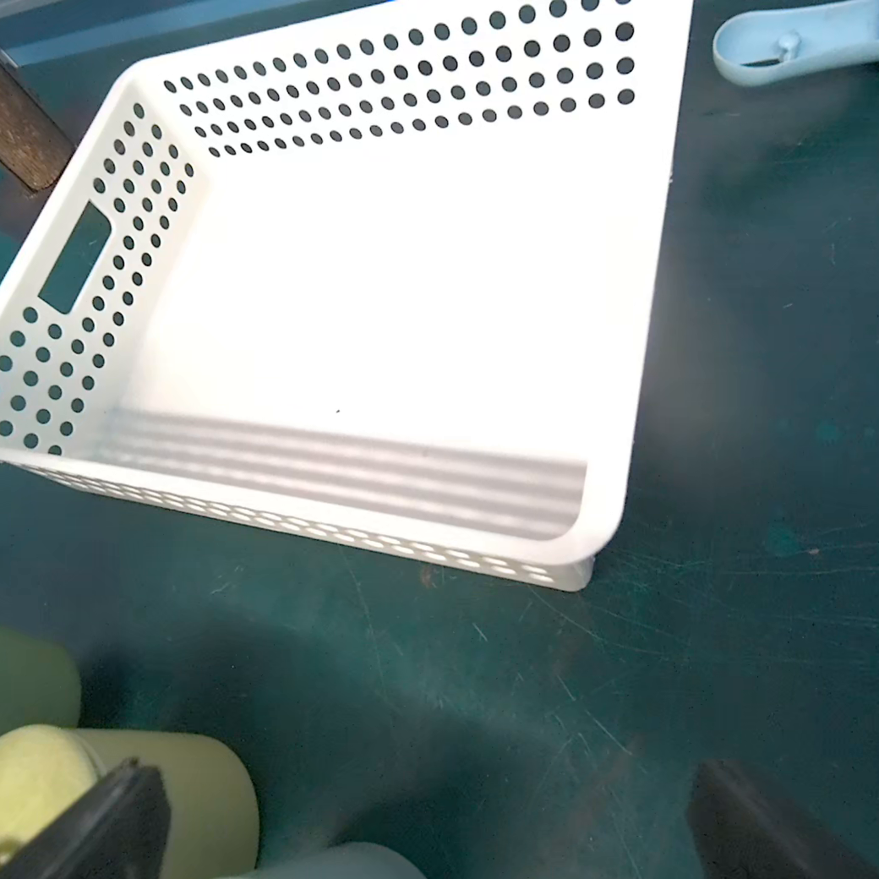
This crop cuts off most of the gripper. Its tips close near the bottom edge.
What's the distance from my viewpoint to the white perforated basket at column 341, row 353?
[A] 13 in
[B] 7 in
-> A
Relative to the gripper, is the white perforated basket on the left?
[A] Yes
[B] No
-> A
